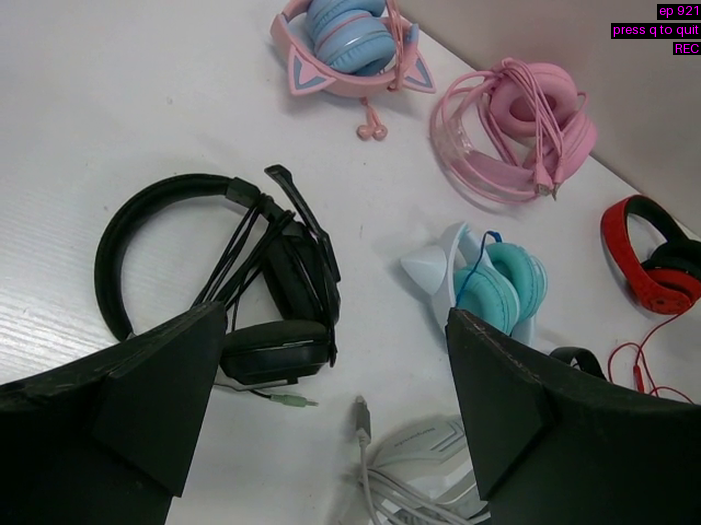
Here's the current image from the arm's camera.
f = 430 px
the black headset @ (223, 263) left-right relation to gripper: Left
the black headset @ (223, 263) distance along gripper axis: 14cm
